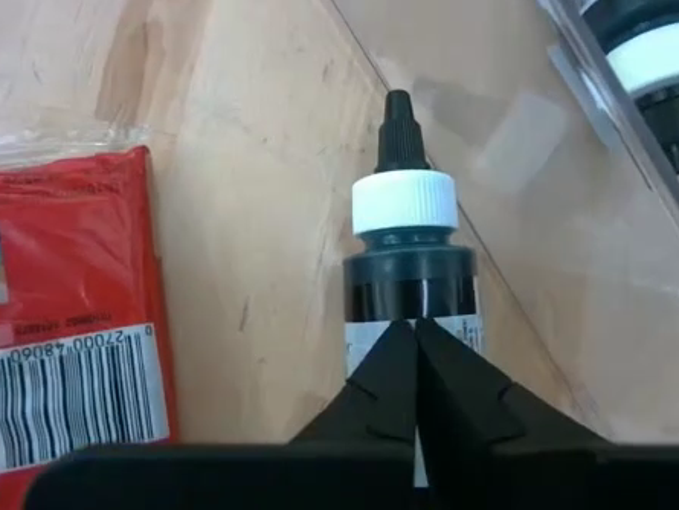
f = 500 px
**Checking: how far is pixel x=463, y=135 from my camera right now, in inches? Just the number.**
5.4

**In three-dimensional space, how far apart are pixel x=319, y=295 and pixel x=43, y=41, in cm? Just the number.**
9.3

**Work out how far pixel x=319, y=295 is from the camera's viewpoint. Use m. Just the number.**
0.129

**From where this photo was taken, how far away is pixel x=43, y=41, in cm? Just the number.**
12.6

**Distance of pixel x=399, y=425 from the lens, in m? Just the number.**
0.062

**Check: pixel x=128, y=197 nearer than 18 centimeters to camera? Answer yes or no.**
Yes

